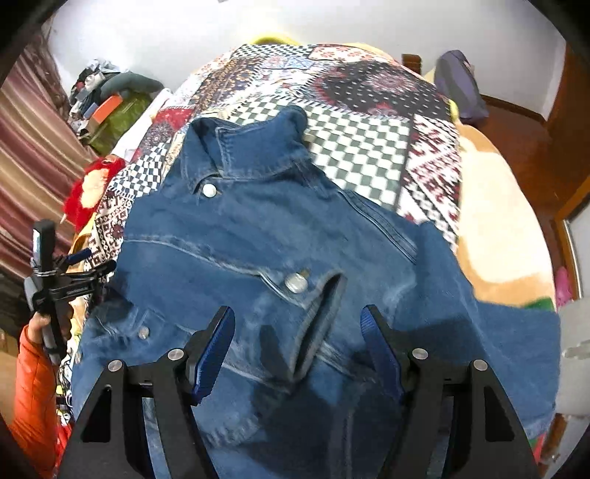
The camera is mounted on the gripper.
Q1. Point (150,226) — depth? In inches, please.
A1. Roughly 12.4 in.

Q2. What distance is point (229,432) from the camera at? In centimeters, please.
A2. Roughly 12.2 cm.

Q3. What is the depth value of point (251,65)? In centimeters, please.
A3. Roughly 44.8 cm.

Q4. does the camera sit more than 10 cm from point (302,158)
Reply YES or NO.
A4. YES.

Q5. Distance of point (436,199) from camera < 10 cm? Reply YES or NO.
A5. NO.

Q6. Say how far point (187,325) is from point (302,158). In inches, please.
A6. Roughly 8.6 in.

